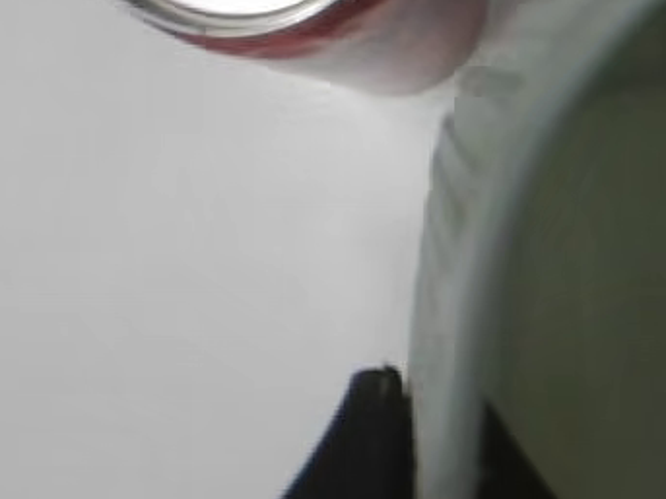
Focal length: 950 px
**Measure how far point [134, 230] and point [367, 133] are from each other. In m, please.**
0.080 metres

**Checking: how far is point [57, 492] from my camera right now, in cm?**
31.7 centimetres

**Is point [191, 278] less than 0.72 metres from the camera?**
yes

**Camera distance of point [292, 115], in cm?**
28.7 centimetres

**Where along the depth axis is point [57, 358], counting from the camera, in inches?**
12.3 inches

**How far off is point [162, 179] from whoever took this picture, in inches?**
11.8 inches

